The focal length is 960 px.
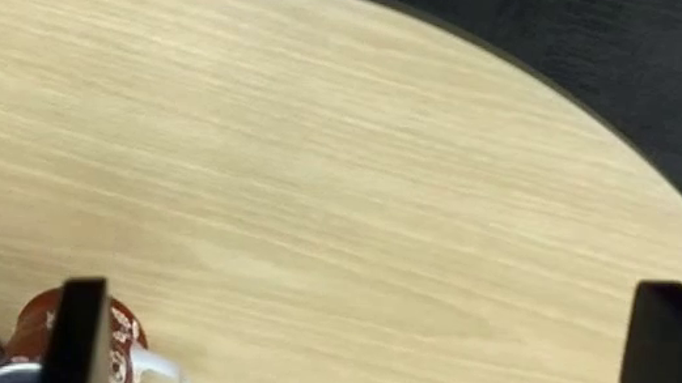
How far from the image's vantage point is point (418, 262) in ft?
1.949

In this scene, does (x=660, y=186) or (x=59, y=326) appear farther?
(x=660, y=186)

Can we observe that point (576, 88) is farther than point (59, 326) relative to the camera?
Yes

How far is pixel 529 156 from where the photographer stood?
56.6 centimetres

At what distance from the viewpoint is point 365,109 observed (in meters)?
0.555

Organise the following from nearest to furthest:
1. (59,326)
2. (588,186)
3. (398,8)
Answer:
(59,326) < (398,8) < (588,186)

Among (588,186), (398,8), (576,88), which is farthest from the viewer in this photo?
(576,88)

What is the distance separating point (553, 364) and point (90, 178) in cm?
30.7

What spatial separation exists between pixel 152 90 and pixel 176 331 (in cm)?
16.2

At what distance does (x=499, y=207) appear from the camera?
57.9 cm

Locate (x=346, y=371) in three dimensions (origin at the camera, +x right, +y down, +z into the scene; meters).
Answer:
(0.002, 0.116, 0.624)

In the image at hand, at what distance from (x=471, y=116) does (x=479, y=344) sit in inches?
5.91

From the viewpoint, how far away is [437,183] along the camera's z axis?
22.58 inches

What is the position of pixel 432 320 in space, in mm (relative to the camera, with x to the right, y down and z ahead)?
(54, 80, 610)

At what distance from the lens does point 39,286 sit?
599 mm

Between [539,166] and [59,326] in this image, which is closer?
[59,326]

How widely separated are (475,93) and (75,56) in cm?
22.7

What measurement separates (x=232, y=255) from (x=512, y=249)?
0.166m

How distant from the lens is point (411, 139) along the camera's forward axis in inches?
22.12

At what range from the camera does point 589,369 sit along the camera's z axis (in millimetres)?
623

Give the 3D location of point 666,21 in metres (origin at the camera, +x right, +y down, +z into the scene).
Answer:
(0.406, -0.216, 1.315)

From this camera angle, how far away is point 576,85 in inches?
53.09

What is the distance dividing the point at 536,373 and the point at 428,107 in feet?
0.622
